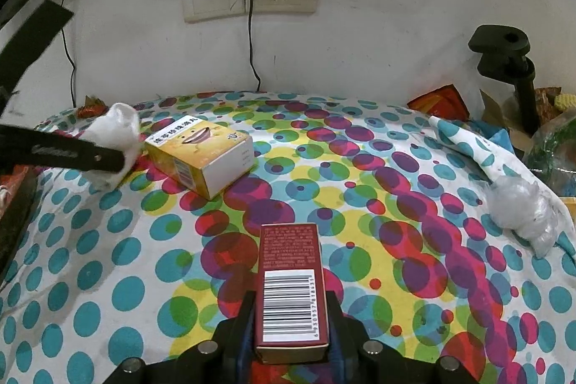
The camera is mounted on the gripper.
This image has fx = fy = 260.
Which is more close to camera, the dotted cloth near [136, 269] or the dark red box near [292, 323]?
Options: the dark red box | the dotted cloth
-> the dark red box
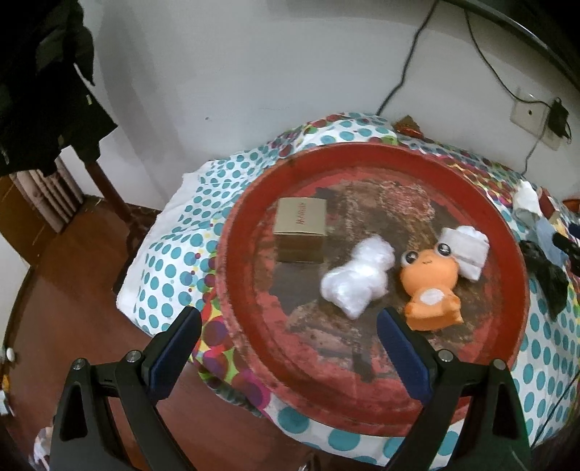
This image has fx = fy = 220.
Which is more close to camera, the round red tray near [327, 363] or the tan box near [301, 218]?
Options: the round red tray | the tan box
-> the round red tray
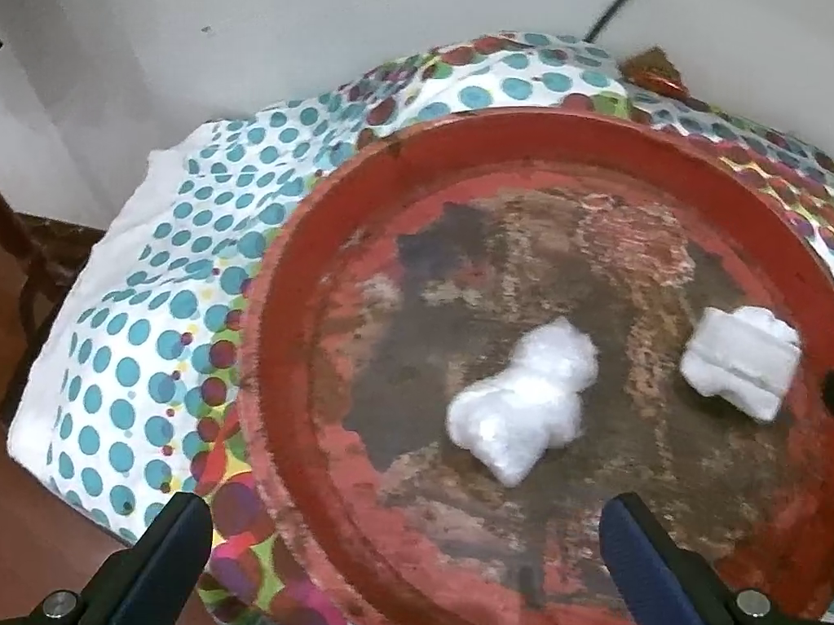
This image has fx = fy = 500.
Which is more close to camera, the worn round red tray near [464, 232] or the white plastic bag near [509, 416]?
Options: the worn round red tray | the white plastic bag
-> the white plastic bag
